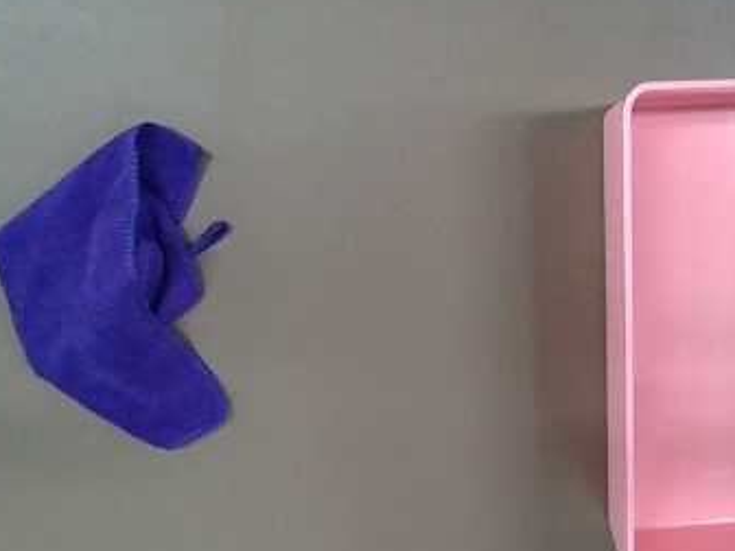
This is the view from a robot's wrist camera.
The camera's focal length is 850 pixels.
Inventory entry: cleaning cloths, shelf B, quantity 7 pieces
Input: depth from camera for the spot at pixel (285, 458)
A rough figure will do.
Output: 60 cm
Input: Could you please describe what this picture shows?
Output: A crumpled blue-purple cloth with a small loop lies on a grey surface, with part of a pink open container visible on the right.
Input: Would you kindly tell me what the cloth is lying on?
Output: A plain grey surface
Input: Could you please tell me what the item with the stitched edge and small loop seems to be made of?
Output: Soft fabric
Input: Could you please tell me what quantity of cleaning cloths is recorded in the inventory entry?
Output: The recorded quantity is 7 pieces.
